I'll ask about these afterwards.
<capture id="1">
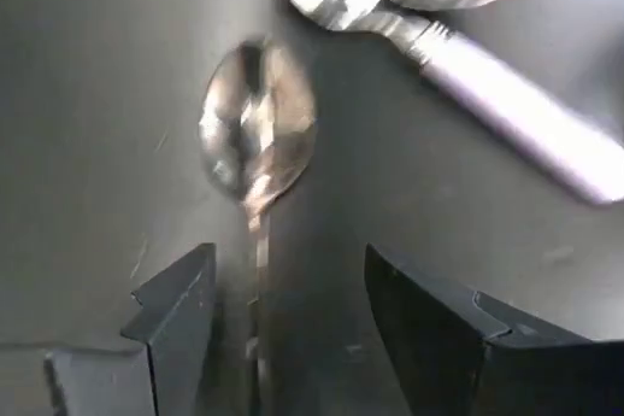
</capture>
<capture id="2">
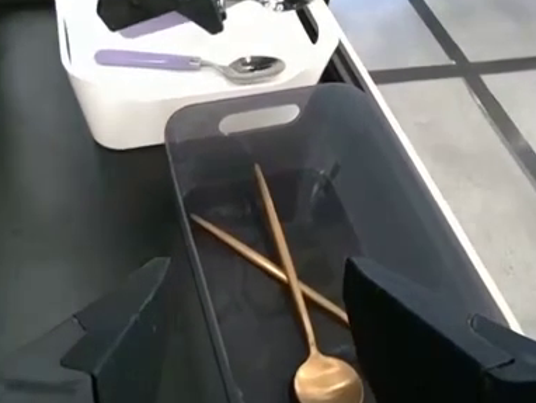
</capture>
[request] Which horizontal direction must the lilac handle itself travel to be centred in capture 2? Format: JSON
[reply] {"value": "right"}
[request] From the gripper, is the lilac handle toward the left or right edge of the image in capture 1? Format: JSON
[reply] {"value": "right"}
